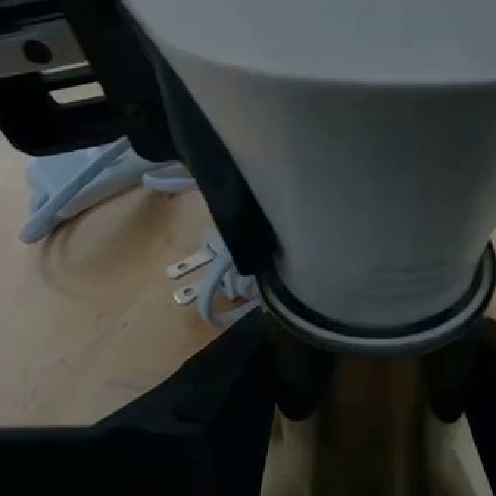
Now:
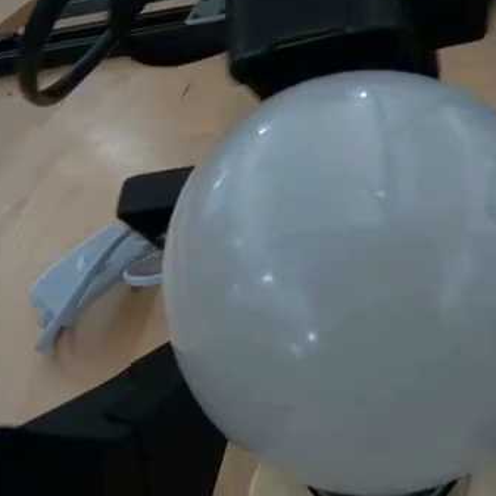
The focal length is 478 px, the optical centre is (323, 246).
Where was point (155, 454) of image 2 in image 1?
on the gripper
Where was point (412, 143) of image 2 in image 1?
out of view
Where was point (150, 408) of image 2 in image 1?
on the gripper
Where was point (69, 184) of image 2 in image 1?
hidden
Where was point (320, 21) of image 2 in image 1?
moved
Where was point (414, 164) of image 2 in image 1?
out of view
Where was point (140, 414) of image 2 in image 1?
on the gripper
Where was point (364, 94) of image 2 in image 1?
out of view
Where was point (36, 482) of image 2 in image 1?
on the gripper
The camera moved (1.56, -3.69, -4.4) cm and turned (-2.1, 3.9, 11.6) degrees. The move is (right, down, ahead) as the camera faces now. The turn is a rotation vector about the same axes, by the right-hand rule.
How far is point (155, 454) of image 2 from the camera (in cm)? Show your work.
Match in image 1: it moves with the camera, so can't triangulate
Depth by eye ≈ 6.3 cm
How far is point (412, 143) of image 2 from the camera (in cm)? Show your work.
Match in image 1: out of view, so can't triangulate
Depth by eye ≈ 6.5 cm
